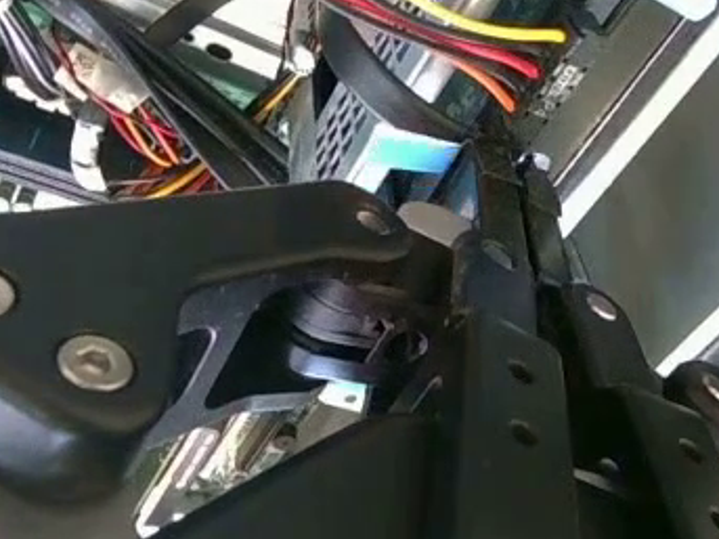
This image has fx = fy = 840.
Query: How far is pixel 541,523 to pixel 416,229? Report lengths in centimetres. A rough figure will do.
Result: 6 cm.
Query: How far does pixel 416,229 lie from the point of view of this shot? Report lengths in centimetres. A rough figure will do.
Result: 12 cm.
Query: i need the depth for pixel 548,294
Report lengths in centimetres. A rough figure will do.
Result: 13 cm.
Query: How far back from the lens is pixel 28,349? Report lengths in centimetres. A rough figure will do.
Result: 7 cm.
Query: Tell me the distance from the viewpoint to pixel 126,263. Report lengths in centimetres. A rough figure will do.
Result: 9 cm.
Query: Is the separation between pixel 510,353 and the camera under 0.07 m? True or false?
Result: False.
